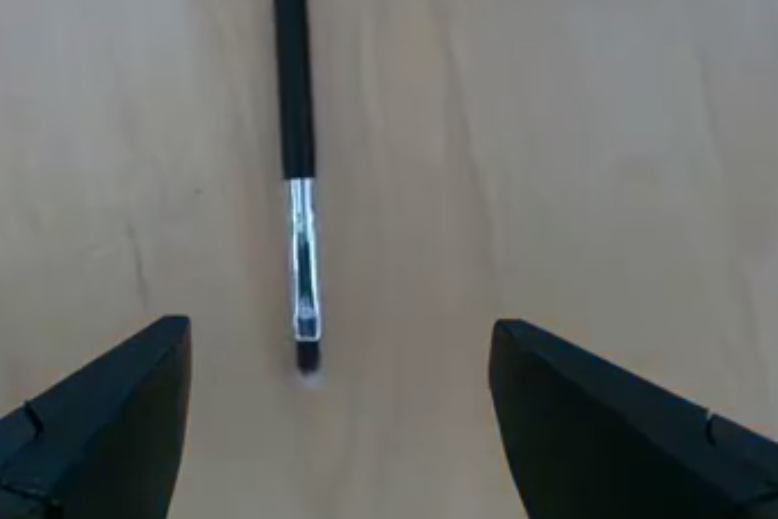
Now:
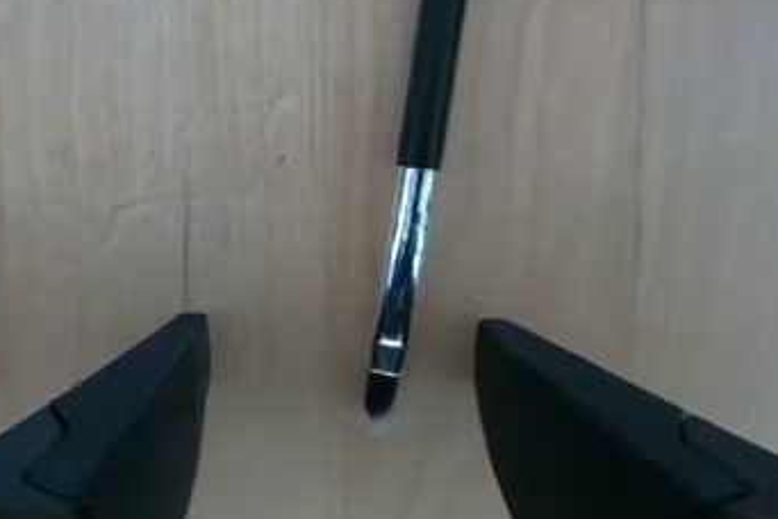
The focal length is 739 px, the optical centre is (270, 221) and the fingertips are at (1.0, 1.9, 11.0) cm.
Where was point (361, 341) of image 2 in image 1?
[285, 318]
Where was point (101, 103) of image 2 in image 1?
[54, 179]
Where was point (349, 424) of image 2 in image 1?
[289, 384]
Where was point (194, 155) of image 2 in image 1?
[132, 203]
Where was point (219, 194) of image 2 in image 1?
[157, 228]
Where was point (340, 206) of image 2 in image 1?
[249, 221]
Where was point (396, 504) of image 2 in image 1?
[341, 441]
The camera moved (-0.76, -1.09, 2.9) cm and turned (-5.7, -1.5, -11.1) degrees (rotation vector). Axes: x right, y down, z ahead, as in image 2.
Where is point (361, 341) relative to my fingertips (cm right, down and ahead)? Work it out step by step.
In image 1: (285, 318)
Lens distortion: small
Corrected for the turn = (285, 318) rotated by (5.7, 1.5, 11.1) degrees = (292, 247)
Disparity in y = 247 − 341 = -94 px
Pixels from centre = 247 − 221 = 26 px
Depth = (focal length × move down − pixels from centre × move ahead) ÷ disparity = (739 × (-1.09) − 26 × 2.9) ÷ (-94) = (-805.51 − 75.4) ÷ (-94) = -880.91 ÷ (-94) = 9.4 cm
Right of the camera = (x − centre x) × depth ÷ focal length = (361 − 270) × 9.4 ÷ 739 = 1.2 cm
Down from the camera = (y − centre y) × depth ÷ focal length = (341 − 221) × 9.4 ÷ 739 = 1.5 cm
Offset = (right, down, depth) − fingertips = (1.2, 1.5, 9.4) − (1.0, 1.9, 11.0) = (0.2, -0.4, -1.6) cm
Would closing now pinch that exact spot? yes
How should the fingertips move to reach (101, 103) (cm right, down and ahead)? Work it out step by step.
In image 1: (54, 179)
Lens distortion: small
Corrected for the turn = (54, 179) rotated by (5.7, 1.5, 11.1) degrees = (91, 66)
Disparity in y = 66 − 103 = -37 px
Pixels from centre = 66 − 221 = -155 px
Depth = (focal length × move down − pixels from centre × move ahead) ÷ disparity = (739 × (-1.09) − (-155) × 2.9) ÷ (-37) = (-805.51 − (-449.5)) ÷ (-37) = -356.01 ÷ (-37) = 9.6 cm
Right of the camera = (x − centre x) × depth ÷ focal length = (101 − 270) × 9.6 ÷ 739 = -2.2 cm
Down from the camera = (y − centre y) × depth ÷ focal length = (103 − 221) × 9.6 ÷ 739 = -1.5 cm
Offset = (right, down, depth) − fingertips = (-2.2, -1.5, 9.6) − (1.0, 1.9, 11.0) = (-3.2, -3.4, -1.4) cm
Would closing now pinch that exact spot? no
